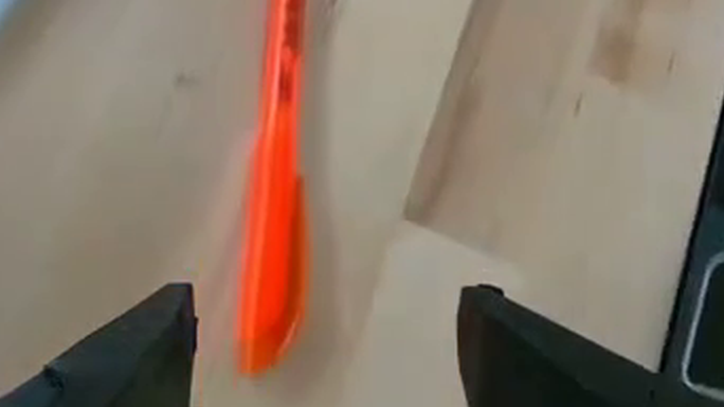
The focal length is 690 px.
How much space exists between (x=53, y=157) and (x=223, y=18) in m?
0.060

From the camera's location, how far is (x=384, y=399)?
0.621ft

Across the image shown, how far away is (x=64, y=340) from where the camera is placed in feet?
0.539

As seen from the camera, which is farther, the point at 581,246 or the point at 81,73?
the point at 581,246

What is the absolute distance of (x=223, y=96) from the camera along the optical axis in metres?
0.186

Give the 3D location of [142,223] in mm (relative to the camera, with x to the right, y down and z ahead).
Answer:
(-58, 5, 174)

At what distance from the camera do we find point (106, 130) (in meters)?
0.174

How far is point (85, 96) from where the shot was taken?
6.83 inches

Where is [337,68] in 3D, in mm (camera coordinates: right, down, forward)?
(-8, -39, 198)

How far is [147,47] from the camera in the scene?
18.1cm

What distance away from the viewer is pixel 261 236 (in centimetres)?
17.9

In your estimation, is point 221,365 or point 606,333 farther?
point 606,333

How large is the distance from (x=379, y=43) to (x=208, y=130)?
5.7 cm

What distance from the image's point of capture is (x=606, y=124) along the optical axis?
22.4 centimetres

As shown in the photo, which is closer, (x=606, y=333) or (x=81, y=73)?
(x=81, y=73)

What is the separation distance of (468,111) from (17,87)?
0.417ft

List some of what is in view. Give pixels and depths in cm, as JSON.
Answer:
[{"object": "pen", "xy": [276, 132], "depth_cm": 18.5}]

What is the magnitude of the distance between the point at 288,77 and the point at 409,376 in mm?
89
